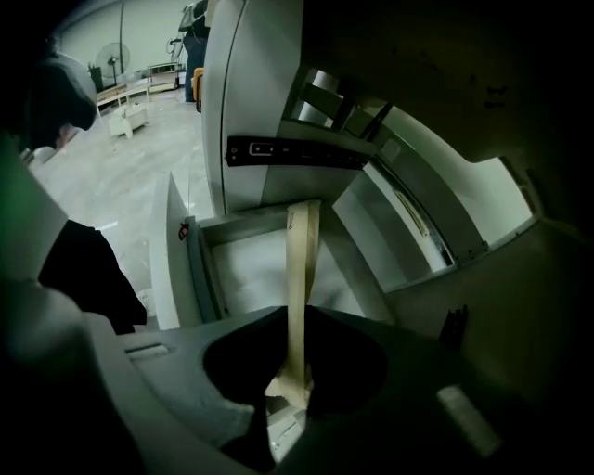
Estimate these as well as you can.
- Can you see whether pixel (x=186, y=292) or pixel (x=250, y=268) is farther from the camera?
- Pixel (x=250, y=268).
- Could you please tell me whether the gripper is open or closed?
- Closed on a tan strip
- Which is the more distant of the drawer seen at (x=245, y=275) and the long flat tan strip seen at (x=301, y=269)?
- The drawer.
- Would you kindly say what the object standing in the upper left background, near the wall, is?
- It is a fan on a stand.
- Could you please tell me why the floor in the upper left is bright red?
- The floor there isn't red; it is a pale grey or whitish colour.
- distance camera pixel (x=355, y=214)
(Unit: m)
- 0.465 m.
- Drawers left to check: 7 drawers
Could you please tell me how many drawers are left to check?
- 7 drawers
- Camera-to-pixel (x=318, y=190) range (m)?
- 0.240 m.
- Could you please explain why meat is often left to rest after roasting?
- Resting lets the juices settle back into the meat, so it stays moist when it is sliced.
